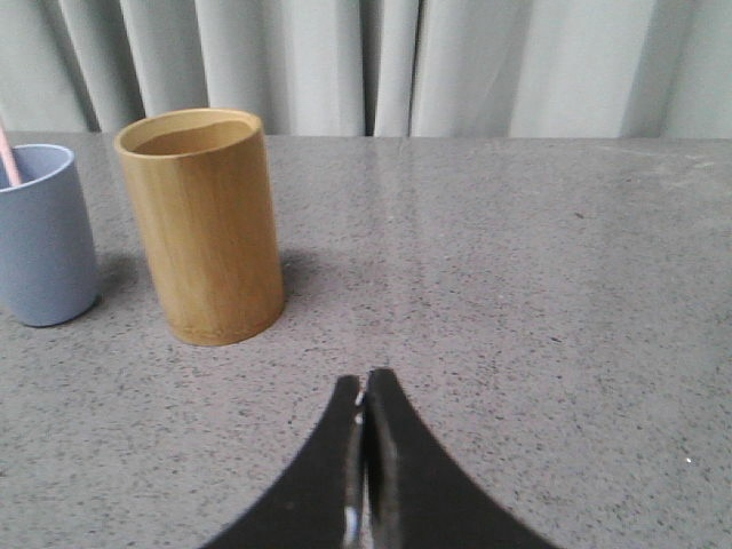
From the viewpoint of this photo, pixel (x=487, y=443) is 0.288 m away.
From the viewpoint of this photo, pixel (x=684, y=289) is 0.393 m away.
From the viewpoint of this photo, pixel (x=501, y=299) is 0.391 m away.
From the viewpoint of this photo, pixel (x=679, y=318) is 0.366 m away.
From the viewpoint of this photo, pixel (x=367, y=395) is 0.101 m away.
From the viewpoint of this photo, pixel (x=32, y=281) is 0.354 m away.
